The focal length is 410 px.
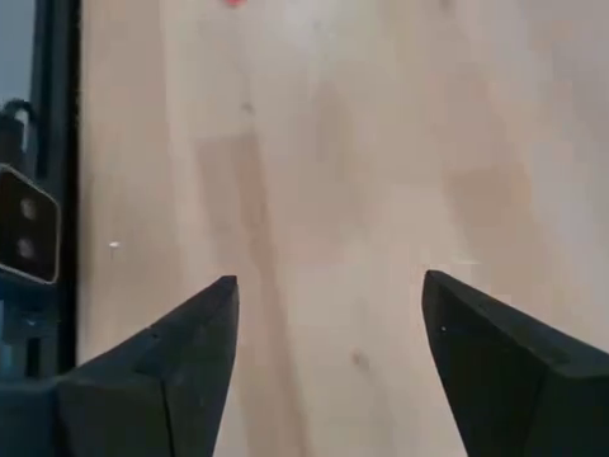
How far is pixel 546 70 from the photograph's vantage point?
10.07 inches

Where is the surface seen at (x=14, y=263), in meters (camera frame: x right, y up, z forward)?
(-0.103, -0.012, 0.141)

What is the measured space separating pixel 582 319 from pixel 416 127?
0.416 ft

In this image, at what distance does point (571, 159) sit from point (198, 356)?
241 millimetres

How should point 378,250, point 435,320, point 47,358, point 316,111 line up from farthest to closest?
1. point 316,111
2. point 378,250
3. point 47,358
4. point 435,320

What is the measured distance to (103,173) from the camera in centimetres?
21.1

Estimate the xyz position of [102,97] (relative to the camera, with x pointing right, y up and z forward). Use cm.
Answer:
(-11.5, 7.4, 22.7)

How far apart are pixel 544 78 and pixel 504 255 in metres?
0.122

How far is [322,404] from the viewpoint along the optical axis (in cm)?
17.9

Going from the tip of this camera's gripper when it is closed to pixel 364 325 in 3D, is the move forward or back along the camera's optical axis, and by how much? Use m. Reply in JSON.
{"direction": "forward", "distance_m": 0.083}

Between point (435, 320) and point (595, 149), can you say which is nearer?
point (435, 320)

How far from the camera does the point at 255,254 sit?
0.201m

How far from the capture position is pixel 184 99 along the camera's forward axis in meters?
0.230

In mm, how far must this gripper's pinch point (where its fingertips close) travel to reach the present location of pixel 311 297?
87

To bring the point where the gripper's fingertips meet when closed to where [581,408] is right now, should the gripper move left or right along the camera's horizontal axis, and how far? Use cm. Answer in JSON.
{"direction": "right", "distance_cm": 3.2}

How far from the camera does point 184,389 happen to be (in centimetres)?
6.4

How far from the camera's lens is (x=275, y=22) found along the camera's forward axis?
25.5cm

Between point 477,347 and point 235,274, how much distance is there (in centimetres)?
13.4

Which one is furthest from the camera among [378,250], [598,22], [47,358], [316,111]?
[598,22]

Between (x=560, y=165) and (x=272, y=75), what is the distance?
17.0 cm

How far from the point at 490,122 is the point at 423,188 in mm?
61

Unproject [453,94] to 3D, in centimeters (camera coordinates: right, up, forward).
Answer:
(8.7, 7.8, 24.4)

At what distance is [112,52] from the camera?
9.41 inches

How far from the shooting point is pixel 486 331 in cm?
7.8

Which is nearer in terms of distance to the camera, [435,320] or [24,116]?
[435,320]

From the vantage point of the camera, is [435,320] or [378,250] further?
[378,250]

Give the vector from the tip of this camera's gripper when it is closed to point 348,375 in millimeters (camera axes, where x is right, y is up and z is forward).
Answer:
(14, -47, 75)
